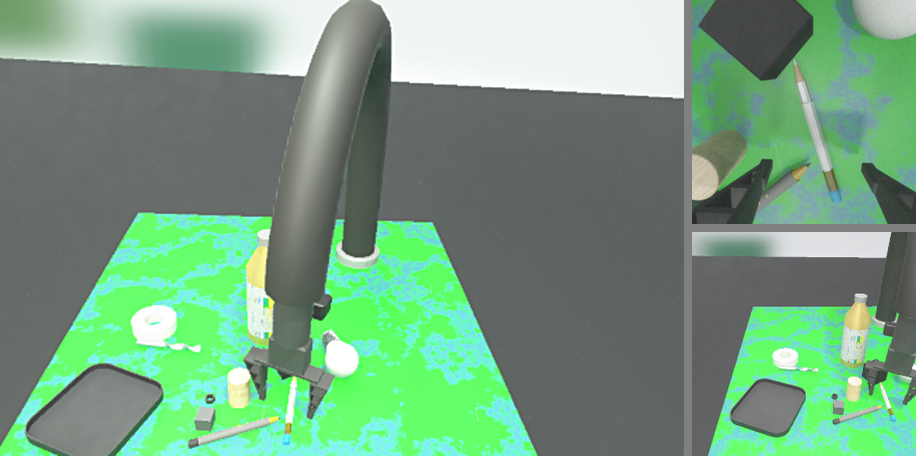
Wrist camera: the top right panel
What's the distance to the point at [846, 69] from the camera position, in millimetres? 133 mm
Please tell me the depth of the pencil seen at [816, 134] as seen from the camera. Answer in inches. 5.3 in
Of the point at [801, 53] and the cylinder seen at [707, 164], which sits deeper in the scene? the point at [801, 53]
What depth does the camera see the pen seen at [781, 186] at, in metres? 0.144 m
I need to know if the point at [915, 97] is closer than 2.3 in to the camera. no
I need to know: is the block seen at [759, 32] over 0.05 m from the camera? yes
